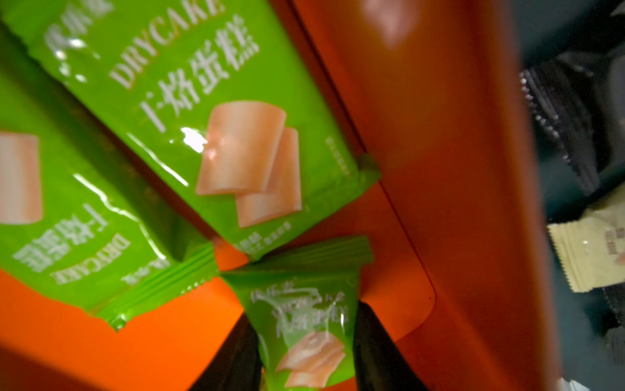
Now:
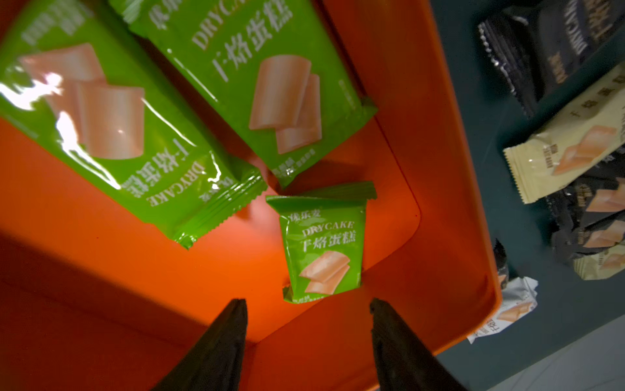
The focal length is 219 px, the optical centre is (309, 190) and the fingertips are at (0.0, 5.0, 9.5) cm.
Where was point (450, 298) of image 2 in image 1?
out of view
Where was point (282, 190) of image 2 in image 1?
[245, 267]
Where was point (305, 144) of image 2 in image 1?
[277, 216]
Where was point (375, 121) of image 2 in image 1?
[379, 184]
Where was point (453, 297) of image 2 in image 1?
out of view
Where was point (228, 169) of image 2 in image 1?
[163, 245]
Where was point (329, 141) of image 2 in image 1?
[312, 213]
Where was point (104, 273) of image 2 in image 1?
[14, 345]
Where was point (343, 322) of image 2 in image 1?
out of view
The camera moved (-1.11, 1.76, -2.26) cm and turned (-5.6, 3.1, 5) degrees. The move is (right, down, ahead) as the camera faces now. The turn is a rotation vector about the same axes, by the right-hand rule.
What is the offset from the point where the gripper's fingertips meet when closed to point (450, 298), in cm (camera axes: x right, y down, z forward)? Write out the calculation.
Same point in image 1: out of view, so can't triangulate
Estimated depth ≈ 10.0 cm
Right of the camera ≈ 6.4 cm
Down from the camera ≈ 4.6 cm
Offset = (right, down, depth) - fingertips = (6.4, 4.6, 10.0) - (0.0, 5.0, 9.5) = (6.4, -0.4, 0.5) cm
Would the fingertips close on that exact spot? no
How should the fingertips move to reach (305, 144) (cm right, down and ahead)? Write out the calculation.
Same point in image 1: (277, 216)
Lens distortion: small, but non-square pixels can throw off triangulation
Estimated depth ≈ 8.6 cm
Right of the camera = (x - centre x) · depth / focal length = (305 - 309) · 8.6 / 219 = -0.2 cm
Down from the camera = (y - centre y) · depth / focal length = (144 - 190) · 8.6 / 219 = -1.8 cm
Offset = (right, down, depth) - fingertips = (-0.2, -1.8, 8.6) - (0.0, 5.0, 9.5) = (-0.2, -6.8, -0.9) cm
Would the fingertips close on that exact spot? no
